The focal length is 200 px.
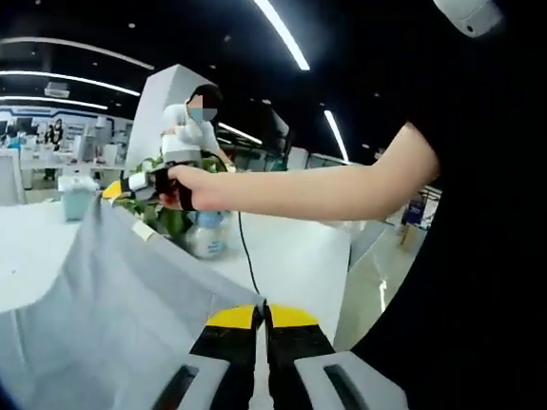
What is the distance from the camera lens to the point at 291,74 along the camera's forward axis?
276.2cm

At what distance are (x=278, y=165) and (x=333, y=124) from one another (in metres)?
2.963

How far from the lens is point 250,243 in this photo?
79.4 centimetres

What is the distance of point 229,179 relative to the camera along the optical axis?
0.281 m

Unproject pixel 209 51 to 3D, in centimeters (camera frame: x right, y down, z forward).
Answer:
(-95.1, -236.8, 232.2)

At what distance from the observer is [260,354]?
0.270 metres

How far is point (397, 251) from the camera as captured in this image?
450.4cm

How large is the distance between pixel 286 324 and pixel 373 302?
8.846ft

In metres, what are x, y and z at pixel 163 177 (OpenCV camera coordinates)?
(-0.170, -0.044, 0.277)

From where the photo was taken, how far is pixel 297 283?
554 millimetres

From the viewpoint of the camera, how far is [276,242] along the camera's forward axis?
0.878 m

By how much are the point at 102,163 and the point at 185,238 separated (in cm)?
273.1

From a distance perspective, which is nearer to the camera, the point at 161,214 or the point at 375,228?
the point at 161,214

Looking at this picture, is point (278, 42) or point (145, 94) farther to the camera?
point (145, 94)

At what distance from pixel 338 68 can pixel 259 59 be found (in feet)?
3.853

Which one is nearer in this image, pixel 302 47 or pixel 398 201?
pixel 398 201

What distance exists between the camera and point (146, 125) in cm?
271.2

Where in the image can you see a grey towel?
(107, 316)
